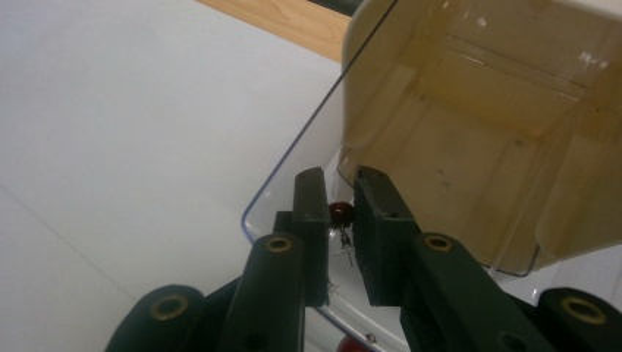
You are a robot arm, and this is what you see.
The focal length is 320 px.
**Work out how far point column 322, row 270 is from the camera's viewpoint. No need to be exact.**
Roughly 0.08 m from the viewpoint.

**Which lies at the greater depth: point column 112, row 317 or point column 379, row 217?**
I think point column 112, row 317.

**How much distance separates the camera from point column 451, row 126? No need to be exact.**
That's 0.29 m.

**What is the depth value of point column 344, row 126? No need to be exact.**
Its depth is about 0.17 m.

